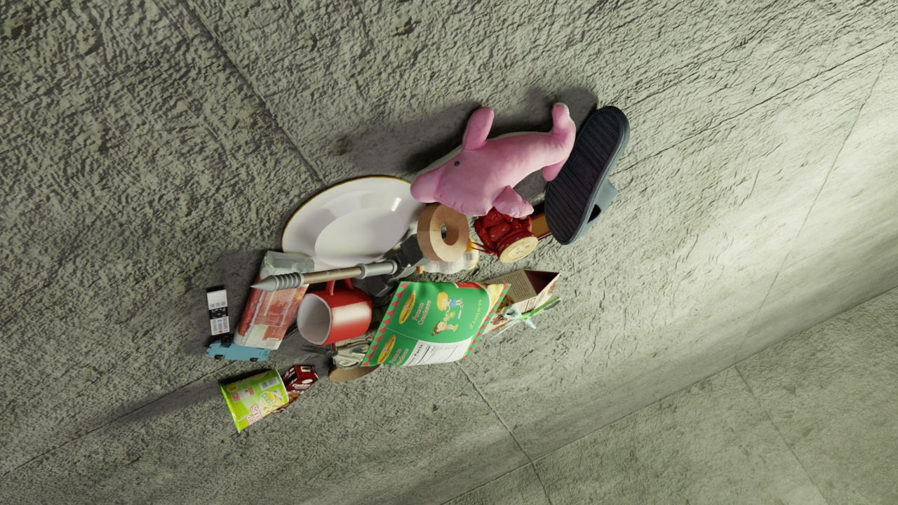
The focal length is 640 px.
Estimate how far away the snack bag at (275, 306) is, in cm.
102.3
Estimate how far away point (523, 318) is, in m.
1.319
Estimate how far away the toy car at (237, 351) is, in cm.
111.4
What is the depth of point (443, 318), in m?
1.133
